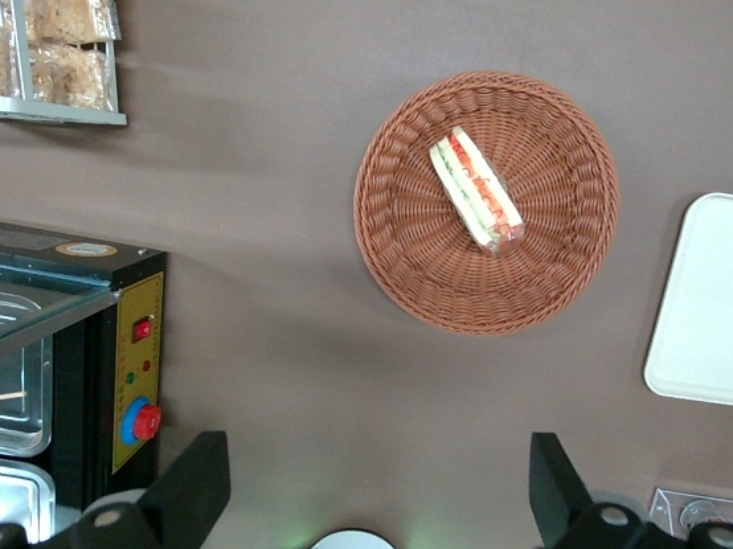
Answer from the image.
Looking at this photo, what's the depth of the sandwich?
Answer: 52.2cm
Judging by the image, how wide do you think the sandwich is?
Answer: 5.1cm
Would you mind estimating how wide the round reddish-brown basket is?
Answer: 29.3cm
depth of the black oven-like machine
Answer: 54.4cm
